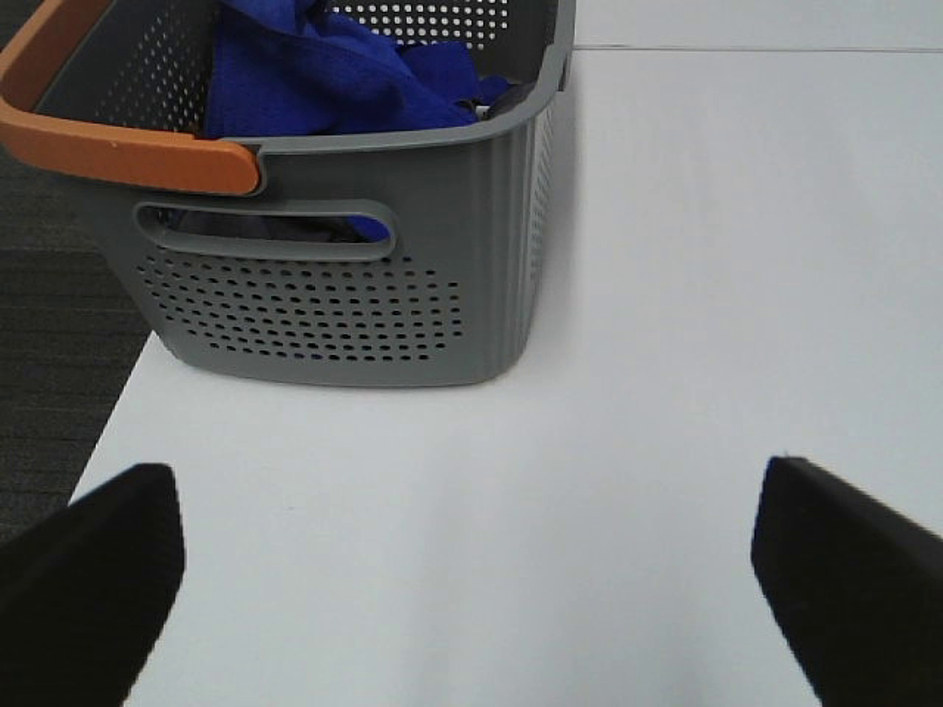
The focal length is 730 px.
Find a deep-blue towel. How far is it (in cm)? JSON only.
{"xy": [317, 75], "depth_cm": 45.9}
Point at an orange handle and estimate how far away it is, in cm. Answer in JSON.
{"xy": [124, 146], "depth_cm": 29.7}
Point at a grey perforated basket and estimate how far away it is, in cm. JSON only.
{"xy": [338, 304], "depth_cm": 37.5}
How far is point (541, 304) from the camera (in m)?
0.48
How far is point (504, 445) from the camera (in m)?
0.42
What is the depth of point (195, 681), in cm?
34.3
